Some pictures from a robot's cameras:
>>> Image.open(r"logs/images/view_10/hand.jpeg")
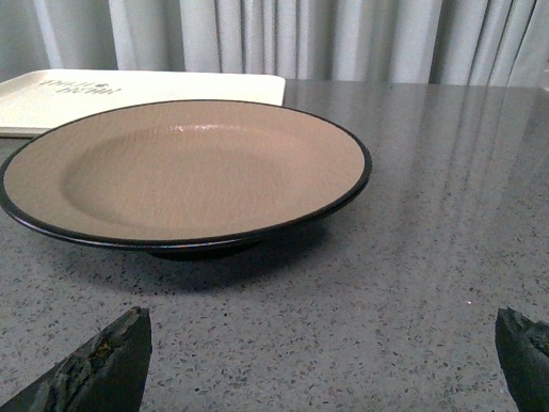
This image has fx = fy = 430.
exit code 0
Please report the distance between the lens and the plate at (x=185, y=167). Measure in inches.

12.4 inches

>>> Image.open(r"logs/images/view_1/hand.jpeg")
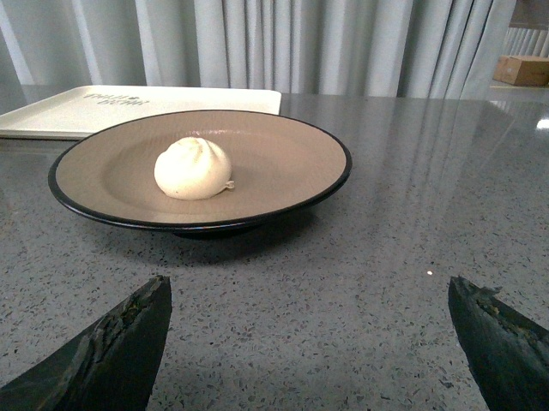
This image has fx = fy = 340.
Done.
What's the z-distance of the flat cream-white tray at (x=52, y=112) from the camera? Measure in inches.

21.2 inches

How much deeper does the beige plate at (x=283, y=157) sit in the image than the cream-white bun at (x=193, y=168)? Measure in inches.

2.9 inches

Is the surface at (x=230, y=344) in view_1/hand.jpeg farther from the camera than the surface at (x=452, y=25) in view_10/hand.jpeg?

no

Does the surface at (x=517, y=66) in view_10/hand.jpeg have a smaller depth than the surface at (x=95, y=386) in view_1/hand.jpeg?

no

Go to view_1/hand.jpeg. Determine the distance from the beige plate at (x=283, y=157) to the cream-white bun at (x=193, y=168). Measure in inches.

3.9 inches

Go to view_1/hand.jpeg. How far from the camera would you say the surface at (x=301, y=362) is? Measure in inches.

6.4 inches

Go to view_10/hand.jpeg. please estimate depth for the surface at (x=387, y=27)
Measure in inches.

27.1 inches

